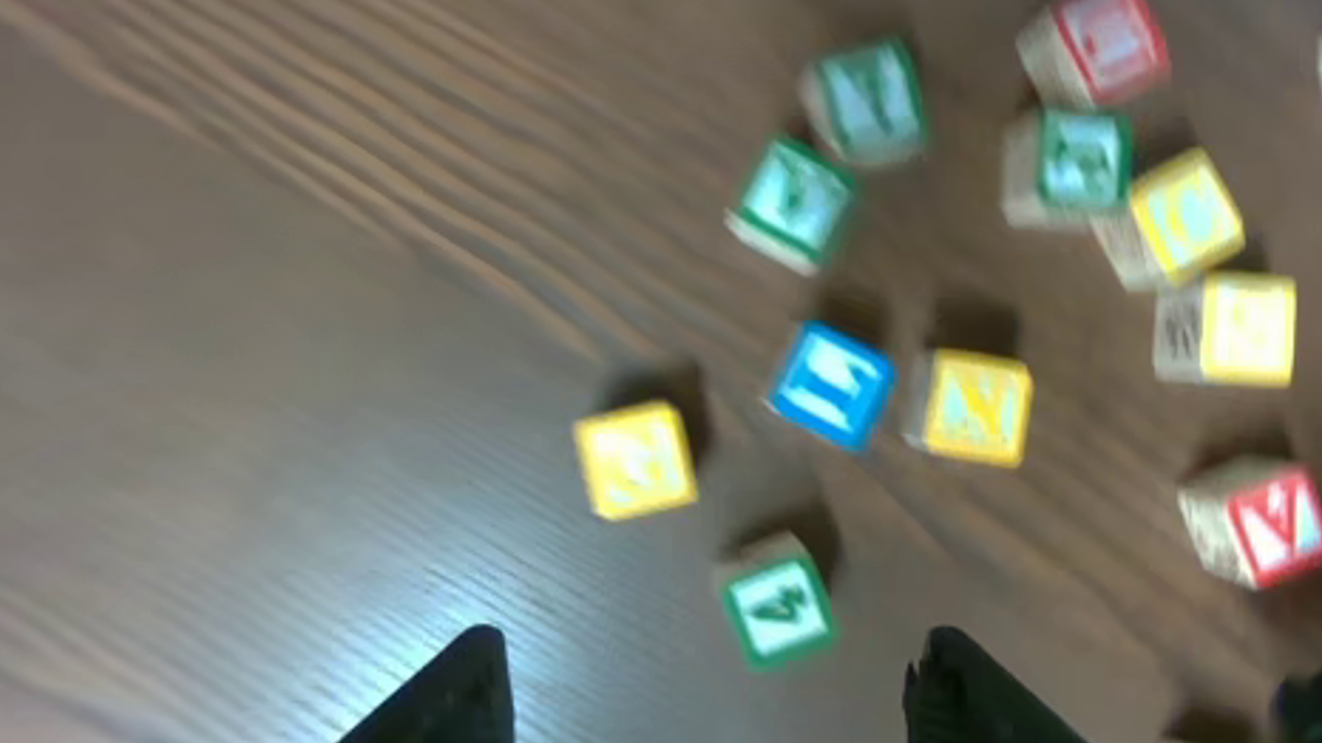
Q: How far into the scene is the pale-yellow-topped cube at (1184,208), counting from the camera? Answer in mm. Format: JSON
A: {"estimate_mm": 291}
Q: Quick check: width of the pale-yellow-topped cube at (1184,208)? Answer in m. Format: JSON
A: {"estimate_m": 0.030}
